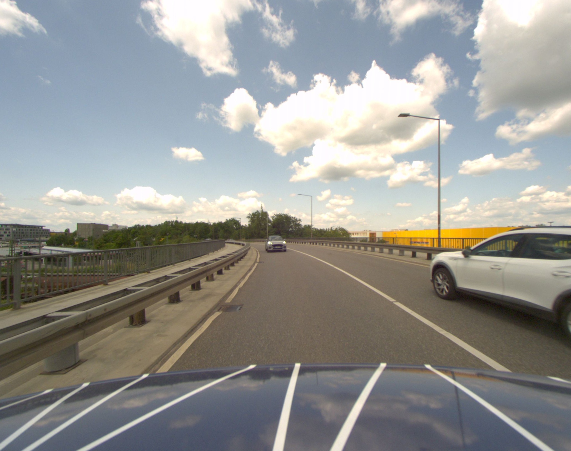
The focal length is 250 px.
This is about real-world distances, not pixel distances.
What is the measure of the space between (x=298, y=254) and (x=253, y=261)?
5369 mm

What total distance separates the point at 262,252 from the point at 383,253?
1142 centimetres

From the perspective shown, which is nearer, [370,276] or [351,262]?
[370,276]

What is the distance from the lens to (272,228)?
2932 inches

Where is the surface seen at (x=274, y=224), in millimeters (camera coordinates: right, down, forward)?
(-3230, -76, 78659)

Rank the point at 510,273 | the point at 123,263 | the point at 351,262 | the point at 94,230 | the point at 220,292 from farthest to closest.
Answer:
the point at 94,230 → the point at 351,262 → the point at 123,263 → the point at 220,292 → the point at 510,273

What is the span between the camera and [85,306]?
5.73 m

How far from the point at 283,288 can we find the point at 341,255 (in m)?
11.1

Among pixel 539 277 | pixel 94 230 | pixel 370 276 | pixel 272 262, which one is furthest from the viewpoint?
pixel 94 230

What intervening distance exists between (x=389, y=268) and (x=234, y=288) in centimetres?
685

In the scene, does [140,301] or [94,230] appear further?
[94,230]

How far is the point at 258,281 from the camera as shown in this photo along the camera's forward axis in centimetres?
935

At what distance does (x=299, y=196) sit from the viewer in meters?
46.5

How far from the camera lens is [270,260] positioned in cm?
1650

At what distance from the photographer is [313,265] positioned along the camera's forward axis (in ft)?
43.1

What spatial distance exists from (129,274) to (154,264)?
171 centimetres

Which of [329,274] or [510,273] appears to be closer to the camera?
[510,273]

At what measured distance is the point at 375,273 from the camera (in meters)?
9.85

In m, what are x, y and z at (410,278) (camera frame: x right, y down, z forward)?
(4.33, 1.84, 8.45)

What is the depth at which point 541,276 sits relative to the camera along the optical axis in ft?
10.5

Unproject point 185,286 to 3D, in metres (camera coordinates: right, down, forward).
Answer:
(-2.14, 1.33, 5.53)

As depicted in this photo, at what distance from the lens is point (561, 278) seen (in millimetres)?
2999

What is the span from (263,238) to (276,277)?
213 ft
